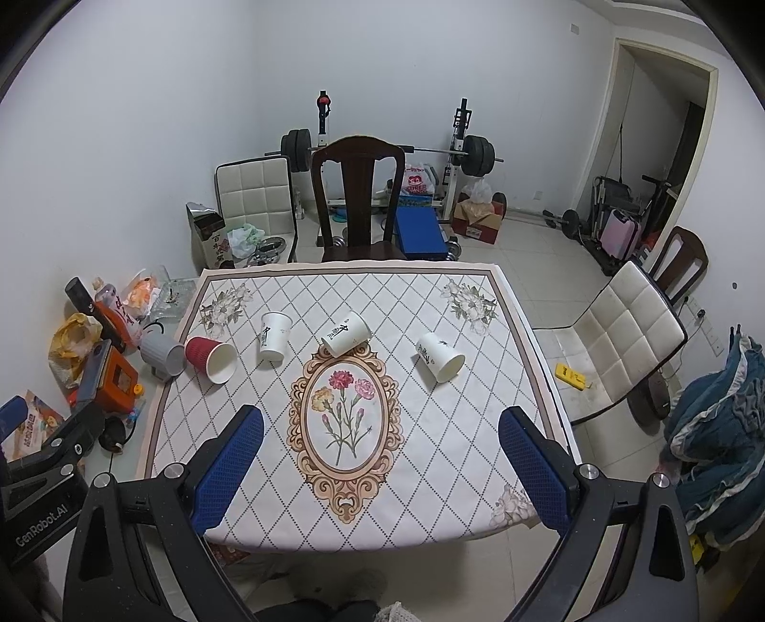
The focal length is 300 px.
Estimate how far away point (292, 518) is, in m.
0.394
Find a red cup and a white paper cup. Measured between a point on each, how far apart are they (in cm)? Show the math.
Red cup: pixel (213, 357), depth ~ 51.5 cm
White paper cup: pixel (442, 359), depth ~ 54.4 cm
Gap in the image plane ~ 44.6 cm
Depth gap = 54.4 - 51.5 = 2.9 cm
Total distance = sqrt(gap in the image plane**2 + depth gap**2) = sqrt(44.6**2 + 2.9**2) = 44.7 cm
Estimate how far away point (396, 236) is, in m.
1.815
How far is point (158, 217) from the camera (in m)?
0.799
